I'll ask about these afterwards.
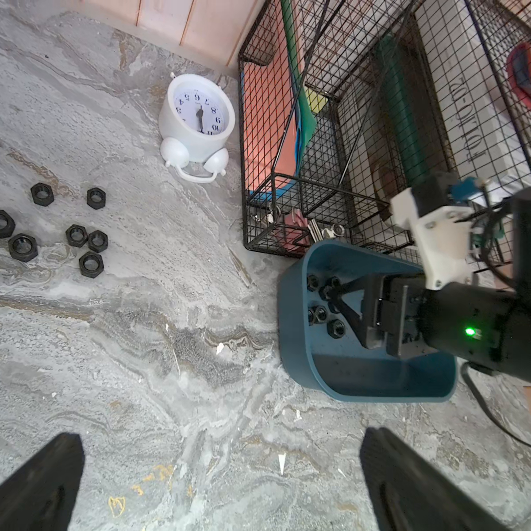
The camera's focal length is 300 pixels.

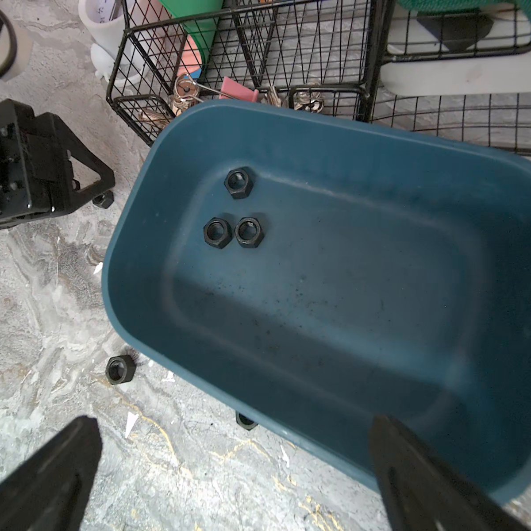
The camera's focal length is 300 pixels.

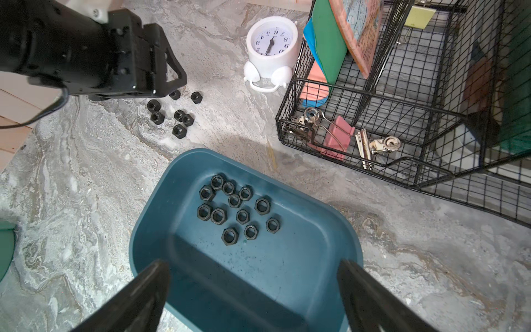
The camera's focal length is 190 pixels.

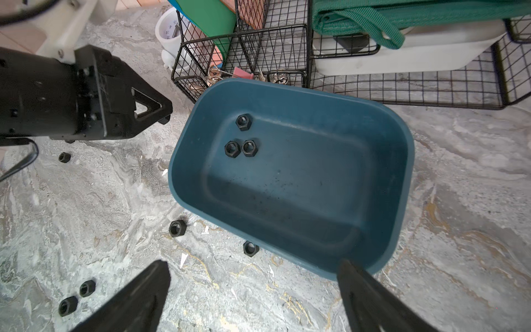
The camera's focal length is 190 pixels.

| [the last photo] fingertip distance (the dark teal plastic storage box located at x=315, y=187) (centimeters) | 16.9 |
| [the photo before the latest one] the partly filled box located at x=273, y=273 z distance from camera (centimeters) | 24.4 |
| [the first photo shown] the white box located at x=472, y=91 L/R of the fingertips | right |
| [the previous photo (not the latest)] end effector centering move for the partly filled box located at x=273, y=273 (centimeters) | right by 2.2 and down by 14.1 |
